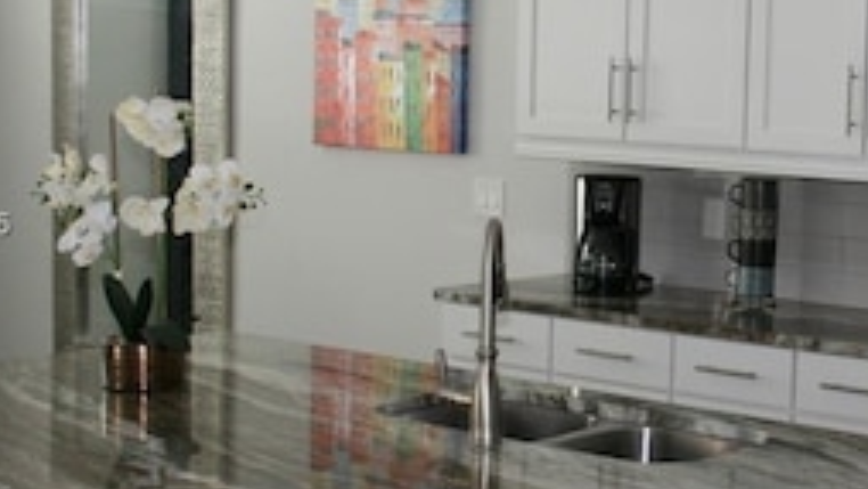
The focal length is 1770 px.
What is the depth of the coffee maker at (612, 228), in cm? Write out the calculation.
Edge pixels: (613, 174), (612, 298)
Real size ~ 36.7 cm
Size in pixels = sqrt((613 - 612)**2 + (298 - 174)**2) = 124 px
Distance = focal length * real size / size in pixels = 1770 * 36.7 / 124 = 523.9 cm
